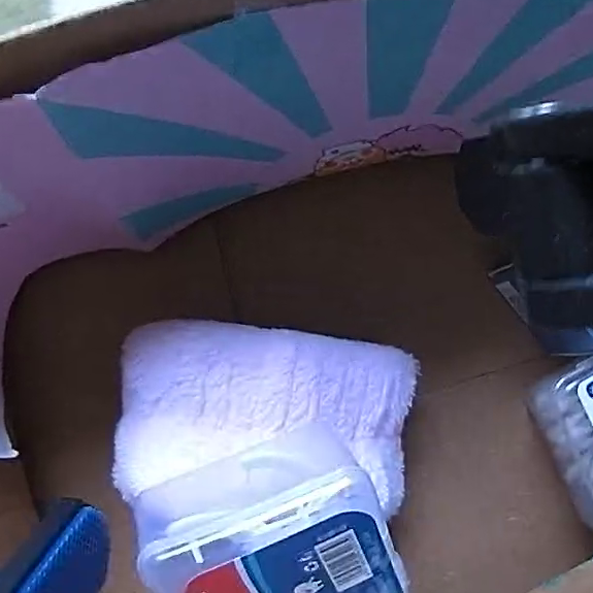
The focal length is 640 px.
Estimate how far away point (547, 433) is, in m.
0.190
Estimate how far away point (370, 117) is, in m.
0.159
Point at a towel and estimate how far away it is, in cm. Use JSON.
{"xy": [208, 391], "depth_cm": 14.7}
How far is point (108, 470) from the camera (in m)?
0.172
